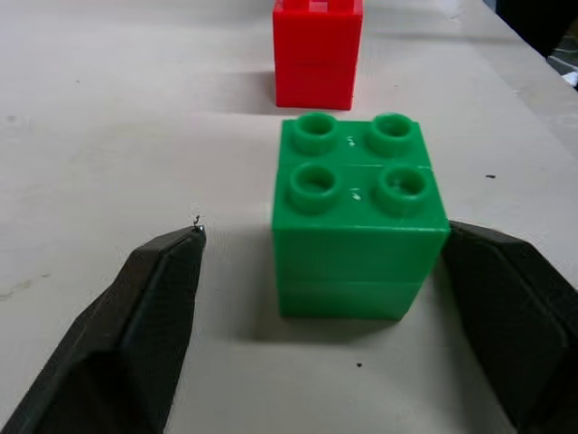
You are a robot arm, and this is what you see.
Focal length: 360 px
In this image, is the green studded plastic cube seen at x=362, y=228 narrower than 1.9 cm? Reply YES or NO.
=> NO
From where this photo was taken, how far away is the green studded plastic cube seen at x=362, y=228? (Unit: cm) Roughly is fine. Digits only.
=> 7
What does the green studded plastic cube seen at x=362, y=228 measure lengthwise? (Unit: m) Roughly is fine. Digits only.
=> 0.05
